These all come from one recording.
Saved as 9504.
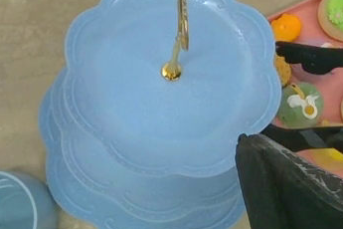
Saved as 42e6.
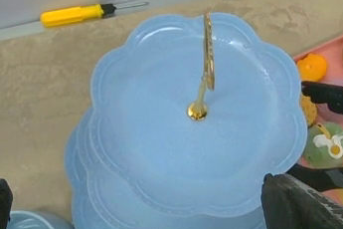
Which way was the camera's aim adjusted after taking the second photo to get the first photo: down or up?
Down

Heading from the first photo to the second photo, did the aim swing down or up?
Up

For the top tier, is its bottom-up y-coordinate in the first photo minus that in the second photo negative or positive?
Positive

